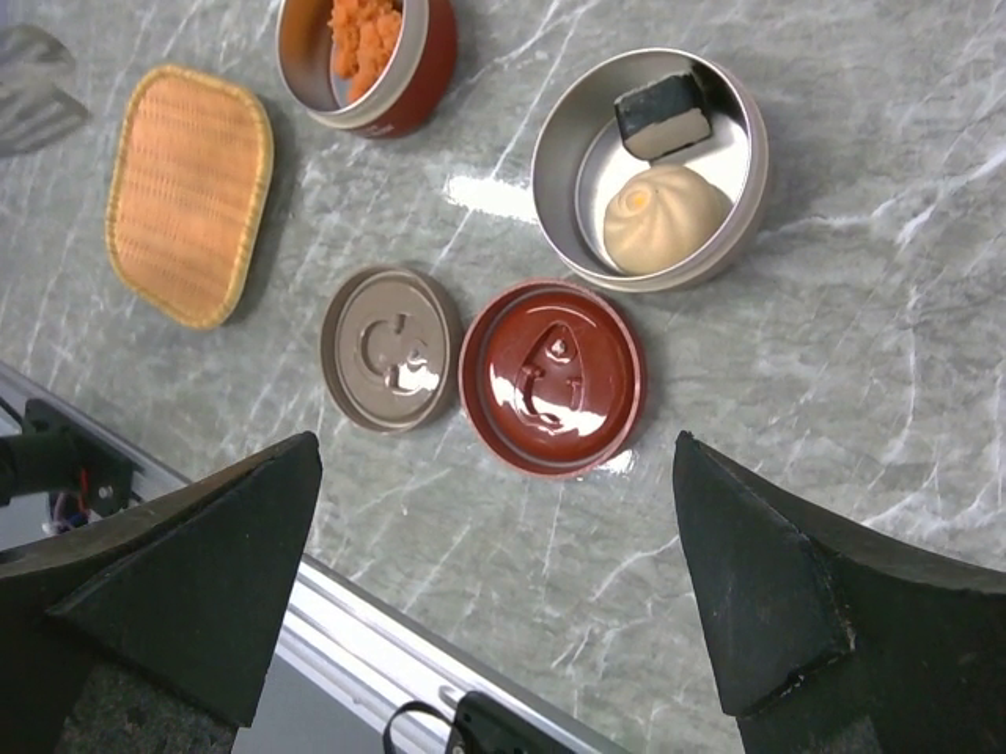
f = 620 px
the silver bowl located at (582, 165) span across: 114 mm.
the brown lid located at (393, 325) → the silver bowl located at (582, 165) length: 167 mm.
